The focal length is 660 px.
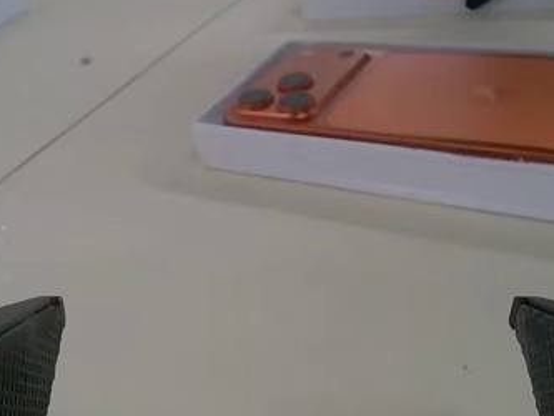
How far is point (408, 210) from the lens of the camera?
23.3 cm

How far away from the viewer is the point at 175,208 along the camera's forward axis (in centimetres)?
25.7

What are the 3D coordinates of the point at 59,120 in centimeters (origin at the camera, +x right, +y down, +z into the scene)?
(-11.5, -4.6, 34.4)

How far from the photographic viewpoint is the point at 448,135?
231mm

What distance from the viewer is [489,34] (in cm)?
34.4

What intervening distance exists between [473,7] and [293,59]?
0.116 meters

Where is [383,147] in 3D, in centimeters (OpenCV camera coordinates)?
(3.7, -2.1, 23.6)

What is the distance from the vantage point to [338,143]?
24.3cm

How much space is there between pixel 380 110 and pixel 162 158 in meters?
0.098

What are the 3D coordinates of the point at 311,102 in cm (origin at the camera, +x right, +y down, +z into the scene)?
(1.3, -4.1, 26.4)

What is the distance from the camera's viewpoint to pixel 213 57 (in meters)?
0.383

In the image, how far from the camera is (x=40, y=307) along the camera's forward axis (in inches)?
3.65

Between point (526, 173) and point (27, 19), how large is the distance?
0.437 meters

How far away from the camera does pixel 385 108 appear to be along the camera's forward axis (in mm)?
257

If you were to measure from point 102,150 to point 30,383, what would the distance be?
0.234 m

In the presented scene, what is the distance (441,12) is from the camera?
37.8cm

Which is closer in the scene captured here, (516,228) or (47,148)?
(516,228)

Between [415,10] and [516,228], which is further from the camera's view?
[415,10]

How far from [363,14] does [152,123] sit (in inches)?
5.92

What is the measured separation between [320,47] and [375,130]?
0.085 meters

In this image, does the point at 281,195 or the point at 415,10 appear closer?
the point at 281,195
